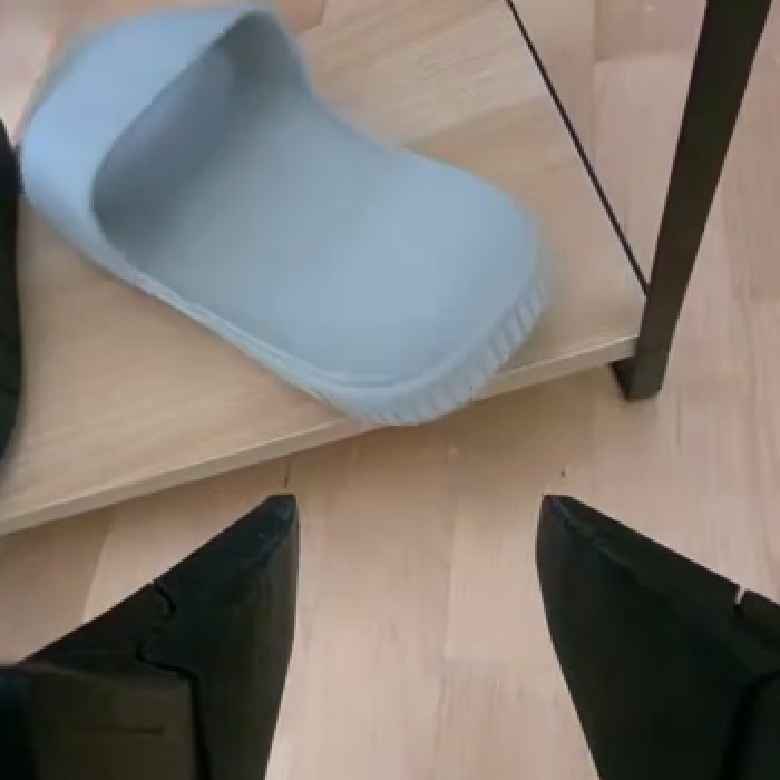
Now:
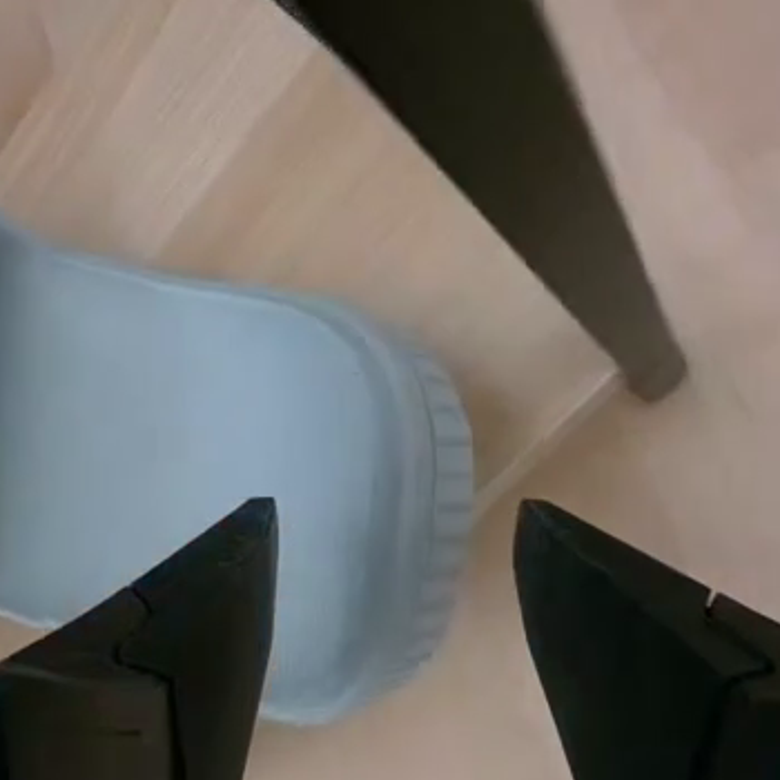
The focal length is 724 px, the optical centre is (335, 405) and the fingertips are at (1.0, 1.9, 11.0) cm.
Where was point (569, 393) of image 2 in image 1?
[596, 337]
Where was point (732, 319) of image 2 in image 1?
[697, 381]
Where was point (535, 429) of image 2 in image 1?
[560, 350]
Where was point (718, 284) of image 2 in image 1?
[700, 358]
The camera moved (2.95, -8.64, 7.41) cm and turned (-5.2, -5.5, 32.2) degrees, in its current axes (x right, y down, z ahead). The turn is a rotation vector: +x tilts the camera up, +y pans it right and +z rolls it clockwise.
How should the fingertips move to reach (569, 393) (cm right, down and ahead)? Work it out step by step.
Same point in image 1: (596, 337)
Lens distortion: small
Without the rotation = (596, 337) rotated by (5.2, 5.5, -32.2) degrees = (580, 113)
Parallax in y = 113 - 393 = -280 px
Pixels from centre = 113 - 405 = -292 px
Depth = (focal length * move down - pixels from centre * move ahead) / parallax = (724 * (-8.64) - (-292) * 7.41) / (-280) = (-6255.36 - (-2163.72)) / (-280) = -4091.64 / (-280) = 14.6 cm
Right of the camera = (x - centre x) * depth / focal length = (569 - 335) * 14.6 / 724 = 4.7 cm
Down from the camera = (y - centre y) * depth / focal length = (393 - 405) * 14.6 / 724 = -0.2 cm
From the fingertips = (right, down, depth) - fingertips = (4.7, -0.2, 14.6) - (1.0, 1.9, 11.0) = (3.7, -2.1, 3.6) cm
If I closed now, would that point be between the fingertips? no
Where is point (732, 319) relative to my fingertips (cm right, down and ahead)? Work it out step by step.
Same point in image 1: (697, 381)
Lens distortion: small
Without the rotation = (697, 381) rotated by (5.2, 5.5, -32.2) degrees = (700, 91)
Parallax in y = 91 - 319 = -228 px
Pixels from centre = 91 - 405 = -314 px
Depth = (focal length * move down - pixels from centre * move ahead) / parallax = (724 * (-8.64) - (-314) * 7.41) / (-228) = (-6255.36 - (-2326.74)) / (-228) = -3928.62 / (-228) = 17.2 cm
Right of the camera = (x - centre x) * depth / focal length = (732 - 335) * 17.2 / 724 = 9.4 cm
Down from the camera = (y - centre y) * depth / focal length = (319 - 405) * 17.2 / 724 = -2.0 cm
From the fingertips = (right, down, depth) - fingertips = (9.4, -2.0, 17.2) - (1.0, 1.9, 11.0) = (8.4, -3.9, 6.2) cm
If I closed now, would that point be between the fingertips? no
